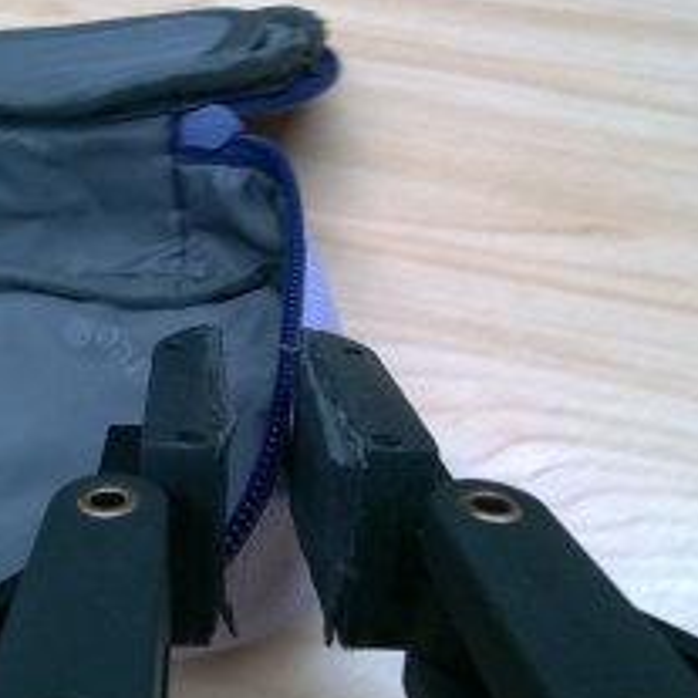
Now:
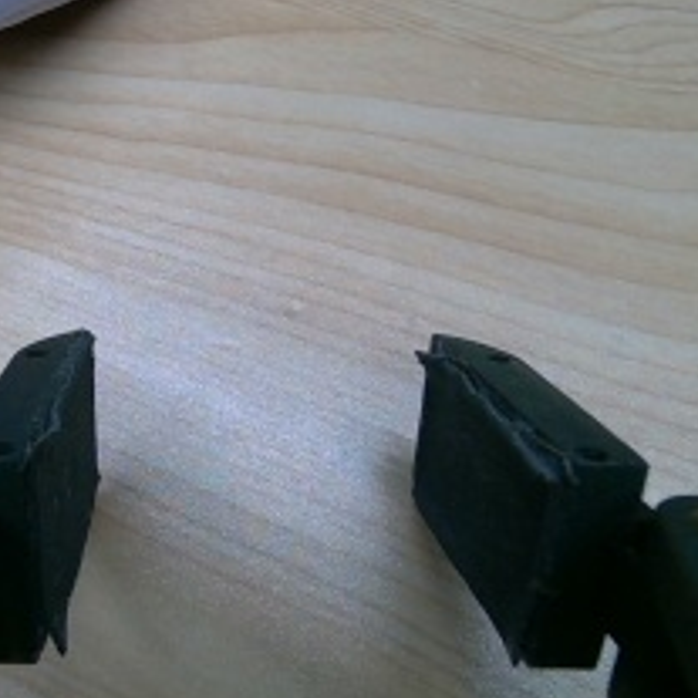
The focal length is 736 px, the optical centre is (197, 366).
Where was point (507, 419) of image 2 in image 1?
on the gripper
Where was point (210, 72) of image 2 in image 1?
hidden
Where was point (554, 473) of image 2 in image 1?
on the gripper
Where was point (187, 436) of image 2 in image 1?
out of view
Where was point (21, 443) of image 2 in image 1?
on the gripper
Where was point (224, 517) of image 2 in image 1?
out of view
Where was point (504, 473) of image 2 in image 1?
on the gripper
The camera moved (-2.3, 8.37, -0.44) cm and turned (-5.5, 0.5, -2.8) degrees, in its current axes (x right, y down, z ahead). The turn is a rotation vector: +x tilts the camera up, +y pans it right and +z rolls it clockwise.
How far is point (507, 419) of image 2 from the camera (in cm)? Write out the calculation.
Same point in image 1: it moves with the camera, so can't triangulate
Depth by eye ≈ 7.5 cm
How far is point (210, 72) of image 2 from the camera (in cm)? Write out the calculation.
Same point in image 1: hidden, so can't triangulate
Depth by eye ≈ 15.8 cm
